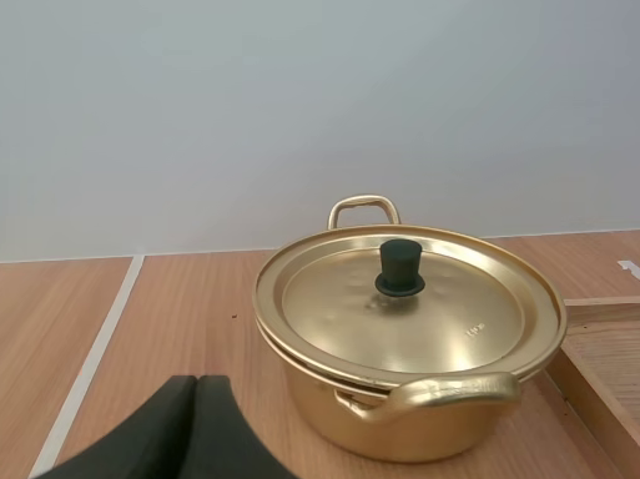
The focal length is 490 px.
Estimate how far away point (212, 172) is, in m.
0.458
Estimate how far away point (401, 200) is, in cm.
46.5
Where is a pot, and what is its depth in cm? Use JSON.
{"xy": [407, 331], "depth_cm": 24.6}
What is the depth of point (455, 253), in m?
0.320
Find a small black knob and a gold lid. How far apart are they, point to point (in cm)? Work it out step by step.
Small black knob: at (398, 278), depth ≈ 26.7 cm
Gold lid: at (484, 313), depth ≈ 25.6 cm
Offset across the image ≈ 4.6 cm
Depth offset = 26.7 − 25.6 = 1.1 cm
Straight-line distance = √(offset across the image² + depth offset²) = √(4.6² + 1.1²) = 4.7 cm
